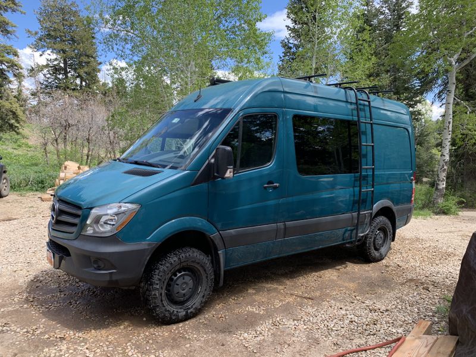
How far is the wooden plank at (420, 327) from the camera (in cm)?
335.8
